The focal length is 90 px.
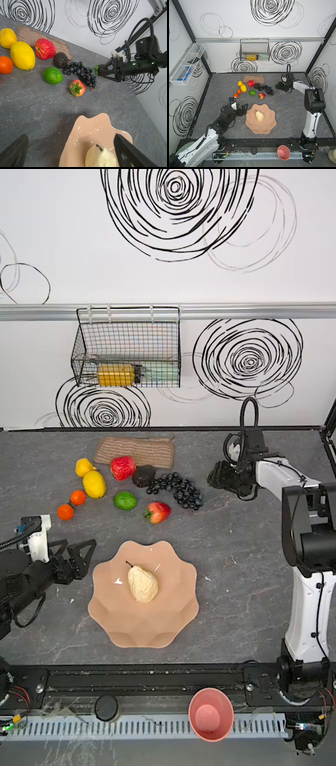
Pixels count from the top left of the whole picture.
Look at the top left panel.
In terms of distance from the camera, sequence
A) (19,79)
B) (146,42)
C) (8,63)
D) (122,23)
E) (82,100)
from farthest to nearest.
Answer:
(122,23), (146,42), (82,100), (19,79), (8,63)

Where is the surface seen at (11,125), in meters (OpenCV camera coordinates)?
(-0.155, 0.085, 0.182)

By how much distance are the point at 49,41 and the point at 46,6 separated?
0.782ft

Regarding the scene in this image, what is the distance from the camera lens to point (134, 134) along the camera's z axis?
44.0 cm

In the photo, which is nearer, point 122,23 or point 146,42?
point 146,42

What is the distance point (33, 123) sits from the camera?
0.690 feet

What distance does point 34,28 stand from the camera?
1.560ft

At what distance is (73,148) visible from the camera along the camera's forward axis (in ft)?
0.70

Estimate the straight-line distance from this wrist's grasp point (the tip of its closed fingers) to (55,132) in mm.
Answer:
166

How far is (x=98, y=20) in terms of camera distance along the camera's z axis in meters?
0.60

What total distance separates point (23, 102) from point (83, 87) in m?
0.19

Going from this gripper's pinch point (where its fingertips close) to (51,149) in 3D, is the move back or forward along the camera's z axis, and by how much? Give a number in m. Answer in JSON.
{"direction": "forward", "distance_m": 0.113}

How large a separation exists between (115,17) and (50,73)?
587 mm

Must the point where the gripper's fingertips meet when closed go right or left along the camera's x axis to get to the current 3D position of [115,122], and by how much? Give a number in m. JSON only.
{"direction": "right", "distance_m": 0.144}

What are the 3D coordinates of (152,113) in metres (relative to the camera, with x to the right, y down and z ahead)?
(0.455, 0.190, 0.686)

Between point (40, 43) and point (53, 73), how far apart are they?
0.12 m

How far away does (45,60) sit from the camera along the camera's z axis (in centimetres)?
36.3

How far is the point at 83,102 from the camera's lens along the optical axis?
36.0 centimetres

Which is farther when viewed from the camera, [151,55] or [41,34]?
[41,34]

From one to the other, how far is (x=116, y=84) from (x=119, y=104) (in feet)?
0.52

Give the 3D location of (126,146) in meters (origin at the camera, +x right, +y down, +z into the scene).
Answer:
(0.033, 0.047, 0.078)

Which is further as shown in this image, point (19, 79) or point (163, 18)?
point (163, 18)

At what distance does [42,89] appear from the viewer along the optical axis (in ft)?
0.91

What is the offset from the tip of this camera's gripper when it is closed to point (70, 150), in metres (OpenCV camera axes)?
(-0.018, 0.086, 0.110)

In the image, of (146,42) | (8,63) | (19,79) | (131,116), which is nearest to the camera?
(8,63)

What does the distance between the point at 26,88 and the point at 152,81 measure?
780mm

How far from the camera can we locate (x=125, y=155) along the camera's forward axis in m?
0.08
